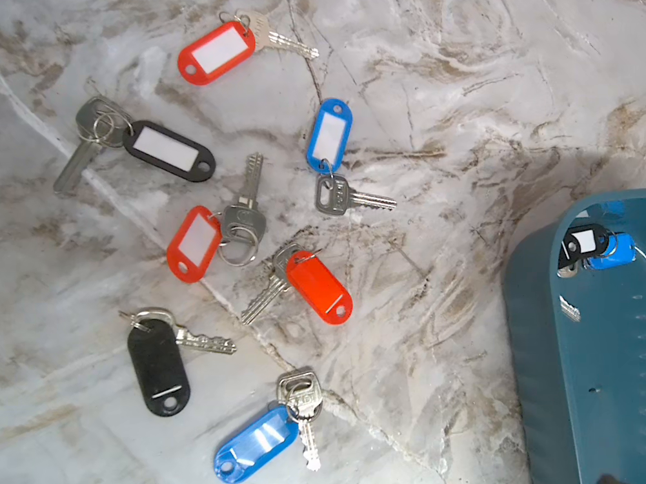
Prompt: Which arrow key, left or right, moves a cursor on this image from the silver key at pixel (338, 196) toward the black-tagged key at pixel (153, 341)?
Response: left

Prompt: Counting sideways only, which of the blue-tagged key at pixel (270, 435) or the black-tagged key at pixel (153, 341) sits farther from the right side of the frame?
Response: the black-tagged key

